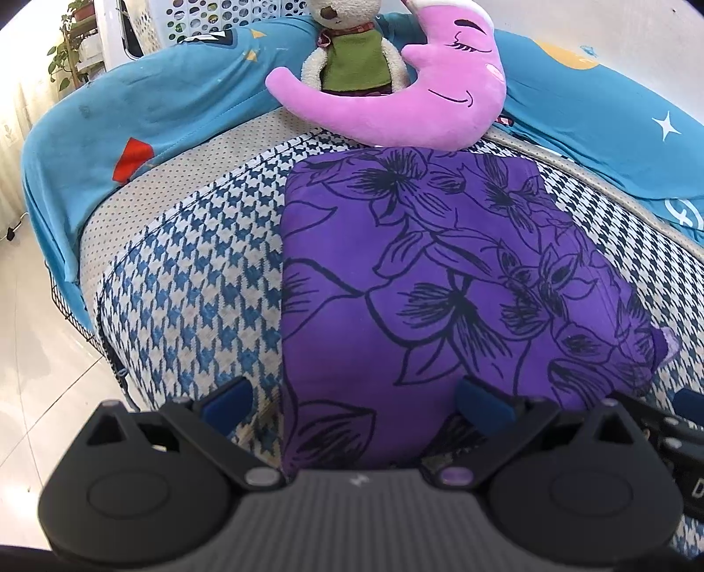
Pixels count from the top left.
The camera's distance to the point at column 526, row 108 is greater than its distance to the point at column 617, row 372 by 227 mm.
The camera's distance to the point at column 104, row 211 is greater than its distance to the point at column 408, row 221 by 56 mm.
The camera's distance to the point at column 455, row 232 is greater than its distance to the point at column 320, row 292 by 45 mm.
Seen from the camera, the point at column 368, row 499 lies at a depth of 53 mm.
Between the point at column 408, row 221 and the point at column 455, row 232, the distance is 34 mm.
